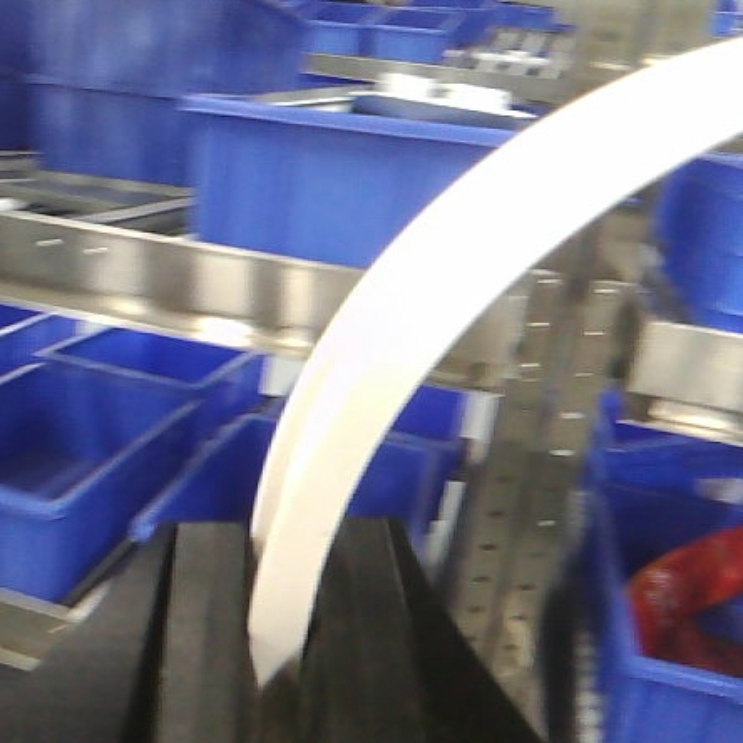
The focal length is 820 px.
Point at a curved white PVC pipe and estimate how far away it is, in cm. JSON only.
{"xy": [449, 261], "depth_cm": 8.7}
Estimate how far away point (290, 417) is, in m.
0.105
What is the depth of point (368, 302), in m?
0.093
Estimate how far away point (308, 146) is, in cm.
91.3
